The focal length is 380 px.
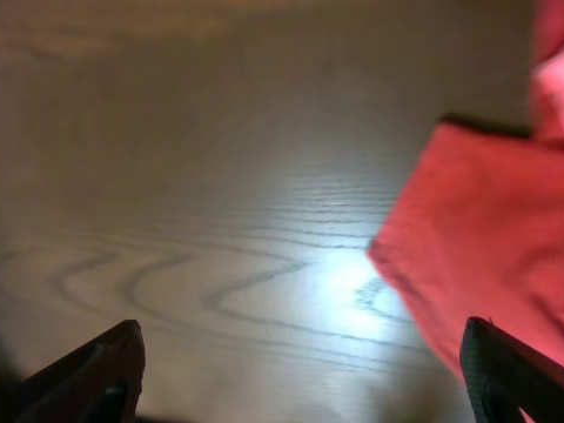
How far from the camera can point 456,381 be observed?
11.20 inches

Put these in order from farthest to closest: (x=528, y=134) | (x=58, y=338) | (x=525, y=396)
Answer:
(x=58, y=338), (x=528, y=134), (x=525, y=396)

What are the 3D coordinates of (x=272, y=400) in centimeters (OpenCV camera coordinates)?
(-0.9, 17.7, 35.8)

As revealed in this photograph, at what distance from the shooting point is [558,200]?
8.58 inches

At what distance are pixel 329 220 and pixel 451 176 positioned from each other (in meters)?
0.091

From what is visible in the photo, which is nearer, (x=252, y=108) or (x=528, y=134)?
(x=528, y=134)

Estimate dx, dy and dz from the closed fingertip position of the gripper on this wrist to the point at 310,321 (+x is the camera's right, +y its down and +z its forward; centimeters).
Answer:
(2.0, 5.7, 22.2)

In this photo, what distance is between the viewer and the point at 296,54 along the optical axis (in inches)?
10.17

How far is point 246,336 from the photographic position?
0.347 meters

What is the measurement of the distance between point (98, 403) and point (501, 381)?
3.34 inches

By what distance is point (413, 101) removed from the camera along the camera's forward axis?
0.788 feet

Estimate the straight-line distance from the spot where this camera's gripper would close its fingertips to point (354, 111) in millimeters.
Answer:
196

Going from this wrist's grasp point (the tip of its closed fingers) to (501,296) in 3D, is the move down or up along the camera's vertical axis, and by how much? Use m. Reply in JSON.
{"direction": "down", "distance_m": 0.021}

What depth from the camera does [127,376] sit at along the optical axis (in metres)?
0.093

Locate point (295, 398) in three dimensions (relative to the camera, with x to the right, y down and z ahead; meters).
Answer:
(0.013, 0.171, 0.347)

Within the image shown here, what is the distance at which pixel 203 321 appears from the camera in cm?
35.9

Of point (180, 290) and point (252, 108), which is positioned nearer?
point (252, 108)

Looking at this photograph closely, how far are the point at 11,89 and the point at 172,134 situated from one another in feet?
0.581

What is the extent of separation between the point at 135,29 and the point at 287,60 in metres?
0.127

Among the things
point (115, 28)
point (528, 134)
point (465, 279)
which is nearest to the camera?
point (528, 134)

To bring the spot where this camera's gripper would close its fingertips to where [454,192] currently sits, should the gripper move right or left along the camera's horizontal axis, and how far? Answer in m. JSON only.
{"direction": "right", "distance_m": 0.107}

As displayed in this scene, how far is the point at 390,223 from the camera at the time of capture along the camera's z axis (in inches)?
10.52

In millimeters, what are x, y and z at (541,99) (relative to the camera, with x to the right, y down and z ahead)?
(151, -65, 213)

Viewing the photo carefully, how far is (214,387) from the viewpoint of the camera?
37.9 centimetres

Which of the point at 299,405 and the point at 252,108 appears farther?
the point at 299,405

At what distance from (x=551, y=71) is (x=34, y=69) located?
398 mm

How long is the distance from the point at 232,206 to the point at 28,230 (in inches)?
9.76
